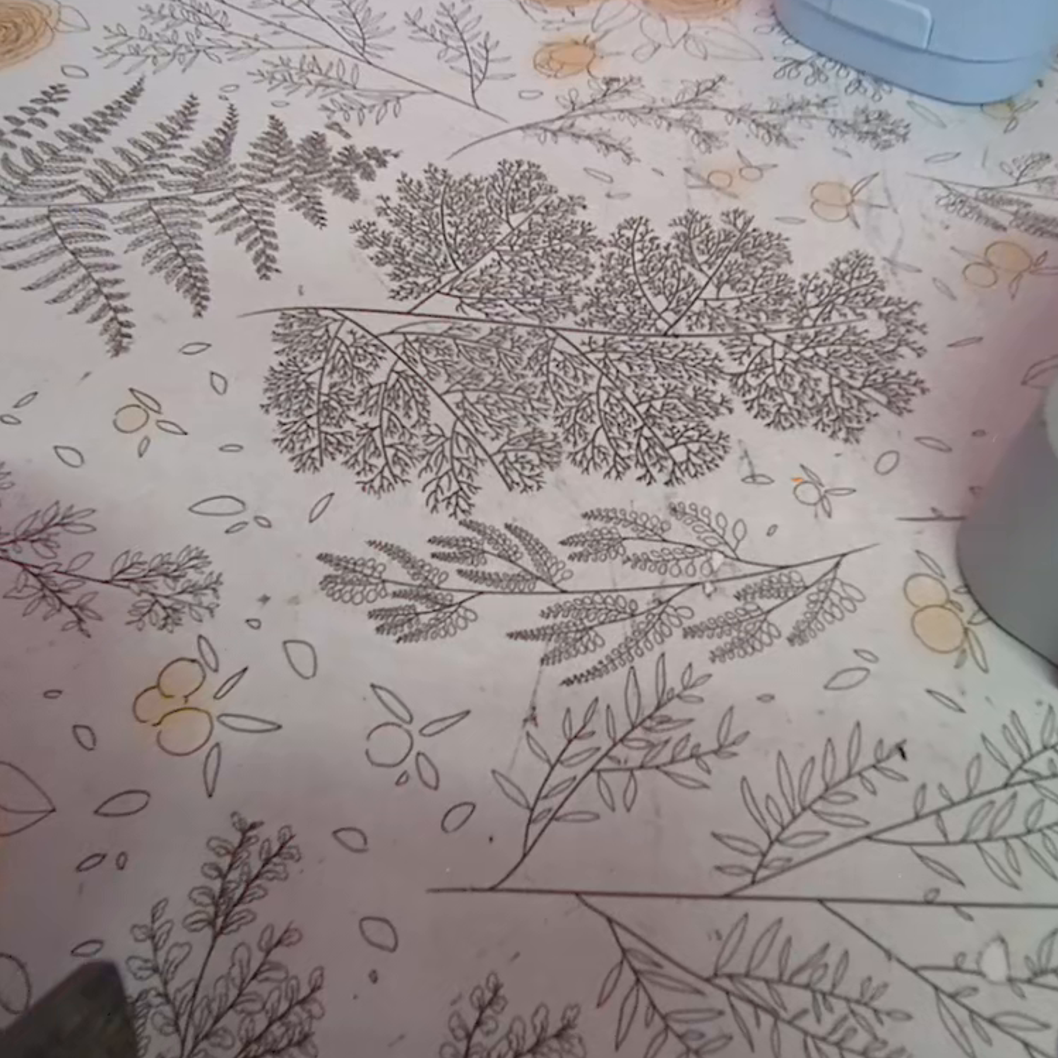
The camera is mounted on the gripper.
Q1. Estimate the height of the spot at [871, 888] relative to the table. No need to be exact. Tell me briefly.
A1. Measured up from the table, the spot at [871, 888] is at 0 cm.

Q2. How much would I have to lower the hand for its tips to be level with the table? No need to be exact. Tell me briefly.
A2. To bring its tips level with the table, the hand must descend 5 cm.

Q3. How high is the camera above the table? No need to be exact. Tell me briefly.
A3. The lens's height over the table is 16 cm.

